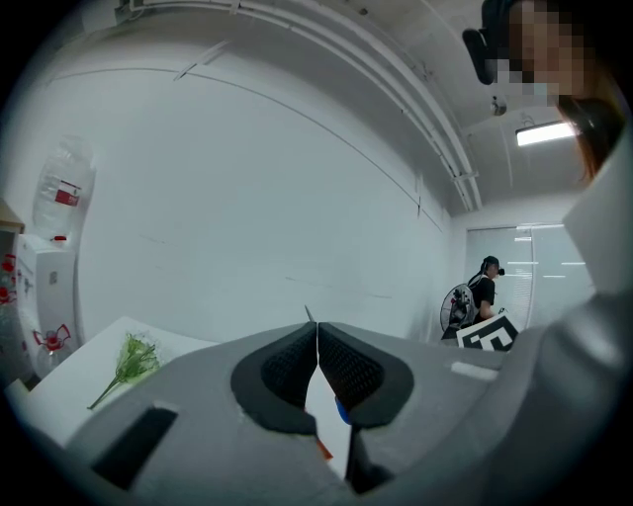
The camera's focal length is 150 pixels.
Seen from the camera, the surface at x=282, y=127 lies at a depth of 78.1 cm.
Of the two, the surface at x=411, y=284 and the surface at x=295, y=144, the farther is the surface at x=411, y=284.
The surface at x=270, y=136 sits 75.1 cm from the camera.
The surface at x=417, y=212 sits 149.2 cm from the camera.
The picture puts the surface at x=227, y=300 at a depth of 66.1 cm.
